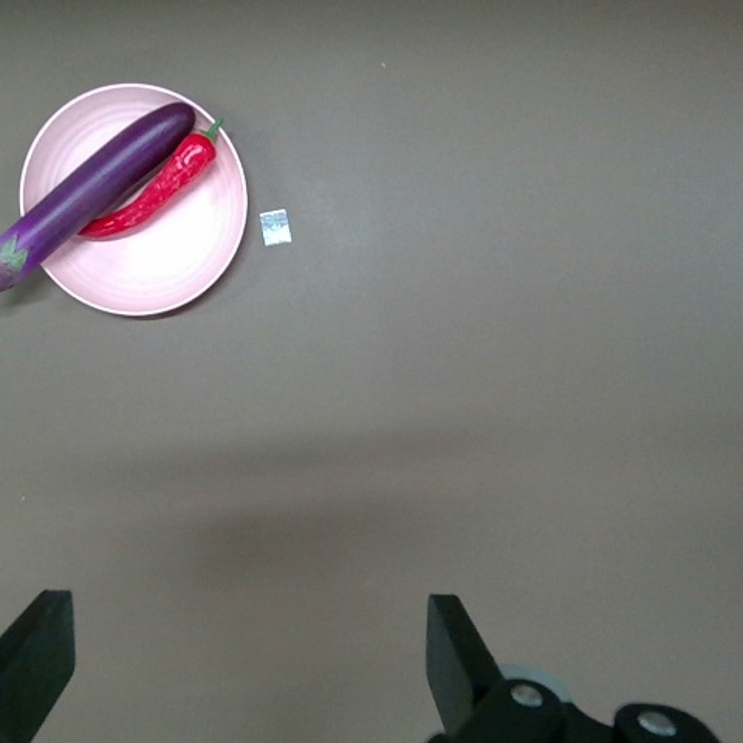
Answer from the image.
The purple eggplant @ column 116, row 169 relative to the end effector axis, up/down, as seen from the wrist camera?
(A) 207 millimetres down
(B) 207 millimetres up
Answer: B
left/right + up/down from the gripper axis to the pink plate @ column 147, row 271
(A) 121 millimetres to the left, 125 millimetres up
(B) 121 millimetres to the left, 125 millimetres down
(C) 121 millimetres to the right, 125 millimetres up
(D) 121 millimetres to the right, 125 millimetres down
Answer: A
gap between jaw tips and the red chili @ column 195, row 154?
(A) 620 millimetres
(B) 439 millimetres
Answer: B
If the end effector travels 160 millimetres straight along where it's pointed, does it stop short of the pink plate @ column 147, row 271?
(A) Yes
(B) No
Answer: A
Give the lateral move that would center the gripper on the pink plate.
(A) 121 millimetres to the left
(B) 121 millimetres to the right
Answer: A
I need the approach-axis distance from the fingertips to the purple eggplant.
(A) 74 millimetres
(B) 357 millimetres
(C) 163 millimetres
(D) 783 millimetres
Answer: B
